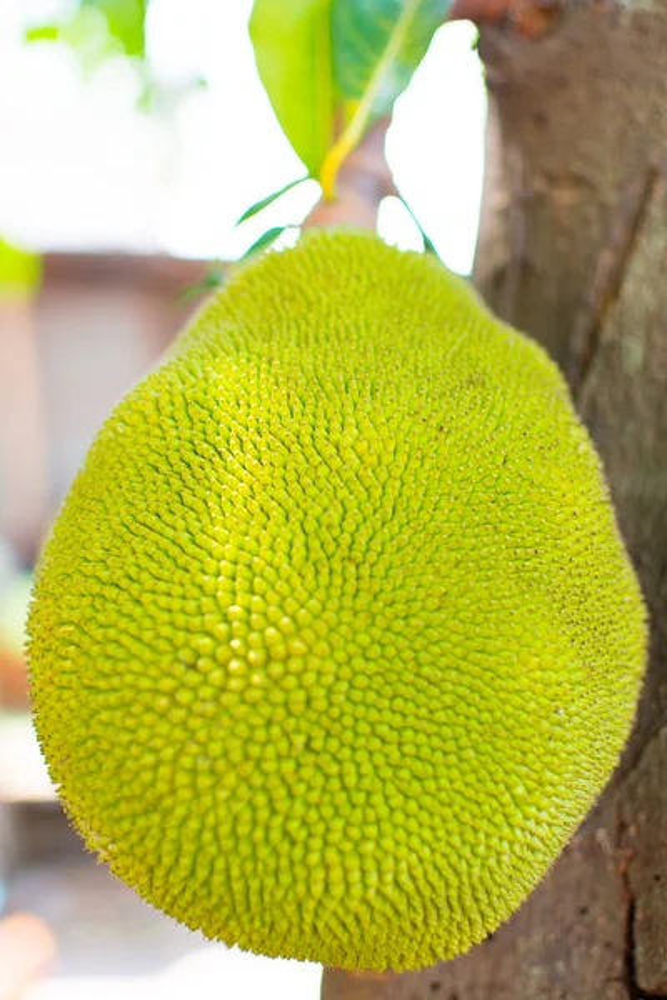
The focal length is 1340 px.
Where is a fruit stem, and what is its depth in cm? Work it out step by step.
Location: (359, 185)
Edges: (336, 225), (391, 119)
Apparent size = sqrt((391 - 336)**2 + (225 - 119)**2) = 119 px
Real size ~ 7.2 cm
Distance = focal length * real size / apparent size = 1340 * 7.2 / 119 = 81.1 cm
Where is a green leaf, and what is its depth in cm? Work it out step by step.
Location: (269, 200)
Edges: (237, 222), (307, 175)
Apparent size = sqrt((307 - 237)**2 + (222 - 175)**2) = 84 px
Real size ~ 4.6 cm
Distance = focal length * real size / apparent size = 1340 * 4.6 / 84 = 73.4 cm
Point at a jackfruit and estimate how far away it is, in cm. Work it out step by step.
Location: (336, 617)
Edges: (310, 957), (371, 237)
Apparent size = sqrt((371 - 310)**2 + (957 - 237)**2) = 723 px
Real size ~ 29.8 cm
Distance = focal length * real size / apparent size = 1340 * 29.8 / 723 = 55.2 cm
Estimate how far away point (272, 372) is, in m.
0.601
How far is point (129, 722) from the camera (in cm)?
53.3
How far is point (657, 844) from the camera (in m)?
0.620
